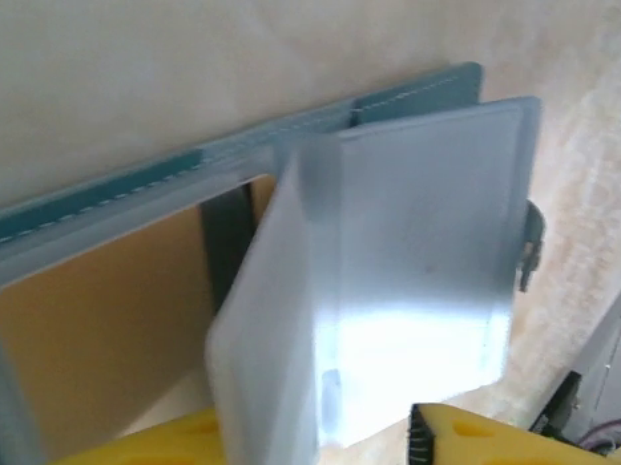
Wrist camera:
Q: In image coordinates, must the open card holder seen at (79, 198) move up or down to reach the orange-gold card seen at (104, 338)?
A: Down
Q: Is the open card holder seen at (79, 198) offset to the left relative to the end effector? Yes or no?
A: Yes
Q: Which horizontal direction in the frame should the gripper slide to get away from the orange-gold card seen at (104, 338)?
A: Right
